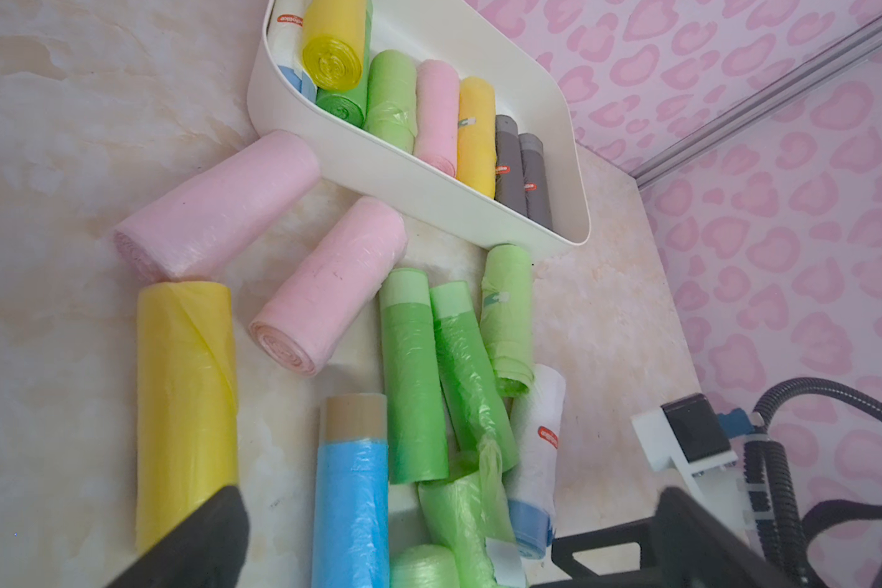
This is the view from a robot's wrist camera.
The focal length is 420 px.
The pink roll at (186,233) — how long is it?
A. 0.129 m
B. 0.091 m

A. 0.129 m

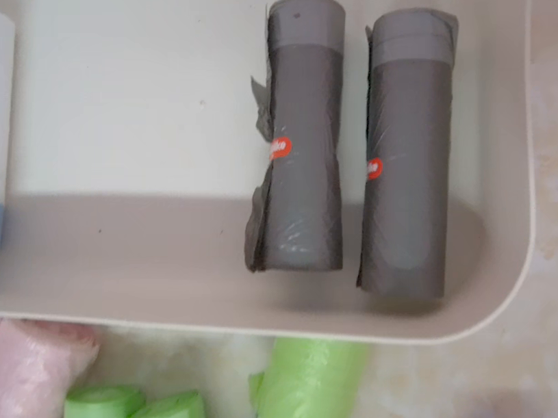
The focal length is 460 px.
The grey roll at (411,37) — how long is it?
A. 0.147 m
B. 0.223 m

A. 0.147 m

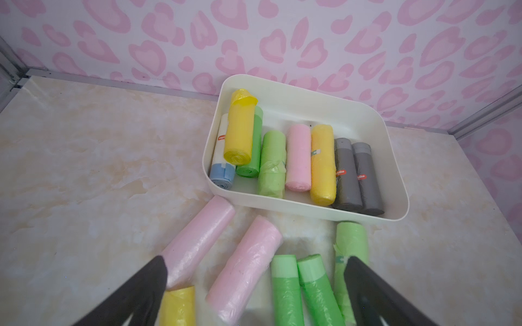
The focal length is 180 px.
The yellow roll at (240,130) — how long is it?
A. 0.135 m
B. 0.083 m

A. 0.135 m

